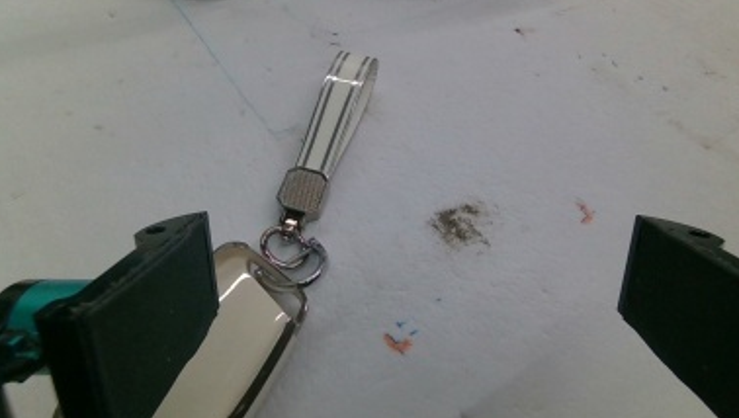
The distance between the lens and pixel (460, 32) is 25.1cm.
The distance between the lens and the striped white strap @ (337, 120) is 17.4cm.
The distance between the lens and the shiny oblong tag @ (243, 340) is 12.3cm.
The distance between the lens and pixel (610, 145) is 20.3cm.
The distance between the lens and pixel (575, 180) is 18.7cm.
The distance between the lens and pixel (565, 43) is 25.4cm.
